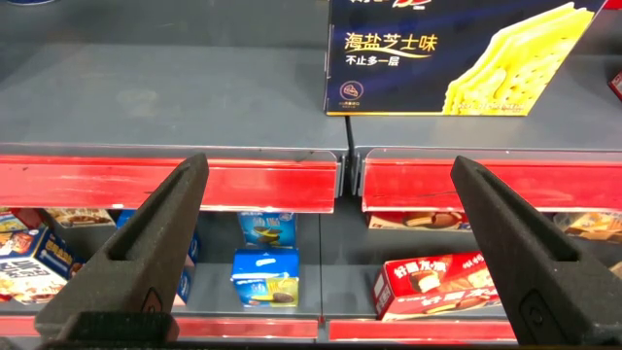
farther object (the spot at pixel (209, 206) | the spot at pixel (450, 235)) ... the spot at pixel (450, 235)
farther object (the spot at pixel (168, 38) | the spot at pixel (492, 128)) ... the spot at pixel (168, 38)
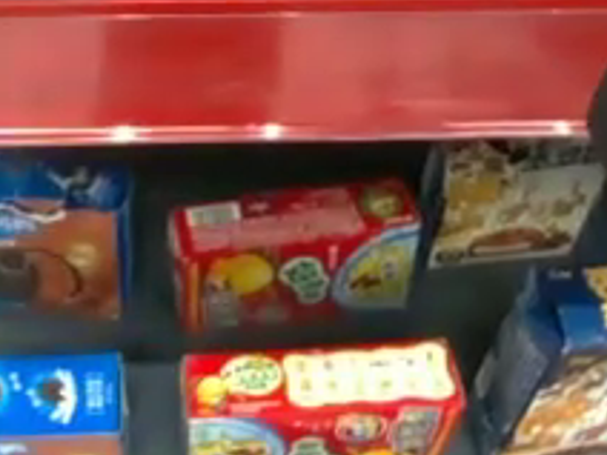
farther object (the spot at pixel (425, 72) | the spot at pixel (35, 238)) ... the spot at pixel (35, 238)
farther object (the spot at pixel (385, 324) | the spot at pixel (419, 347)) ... the spot at pixel (385, 324)
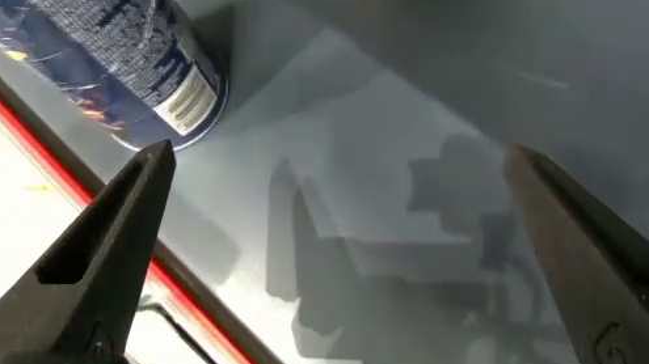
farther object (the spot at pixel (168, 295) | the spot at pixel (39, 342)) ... the spot at pixel (168, 295)
